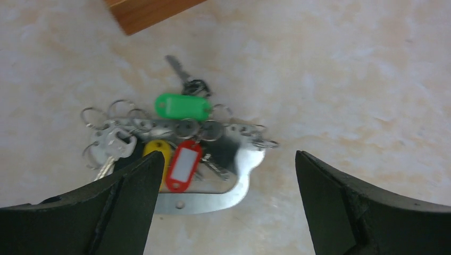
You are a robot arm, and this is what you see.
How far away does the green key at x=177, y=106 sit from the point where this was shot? 0.205 metres
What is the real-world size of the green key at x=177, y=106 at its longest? 0.051 metres
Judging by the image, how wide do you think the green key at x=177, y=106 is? 0.021 metres
